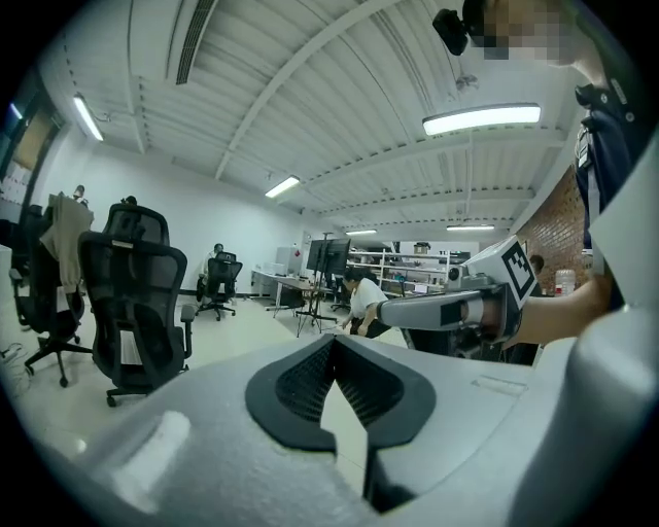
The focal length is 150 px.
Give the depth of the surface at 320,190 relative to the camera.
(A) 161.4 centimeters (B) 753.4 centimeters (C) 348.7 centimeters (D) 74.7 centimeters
(C) 348.7 centimeters
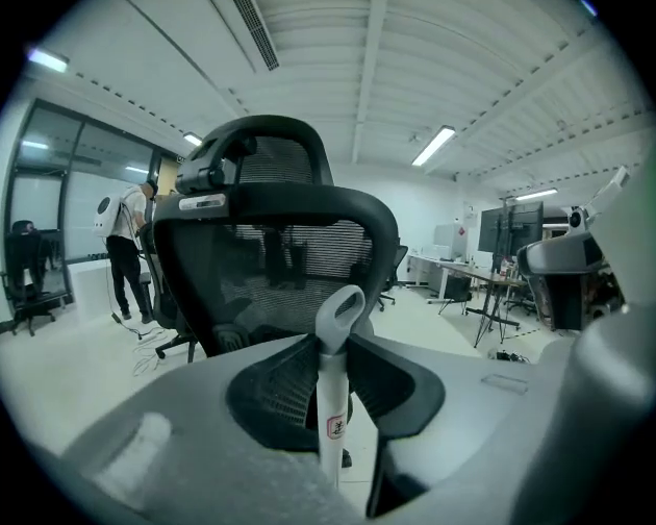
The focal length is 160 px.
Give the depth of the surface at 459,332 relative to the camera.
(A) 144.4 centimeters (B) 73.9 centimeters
(A) 144.4 centimeters
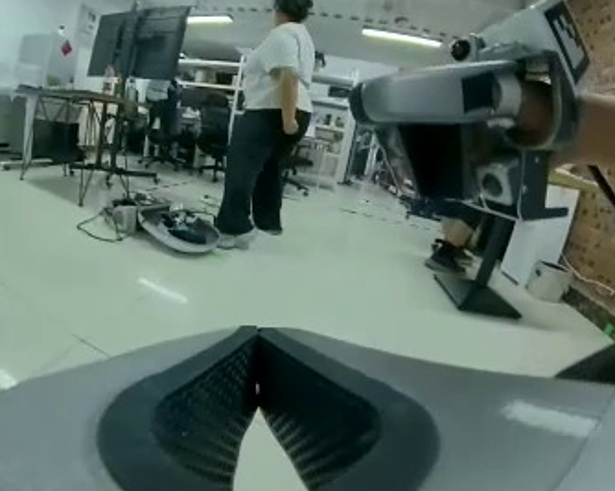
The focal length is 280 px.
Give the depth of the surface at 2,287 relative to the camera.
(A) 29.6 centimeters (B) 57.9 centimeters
(B) 57.9 centimeters
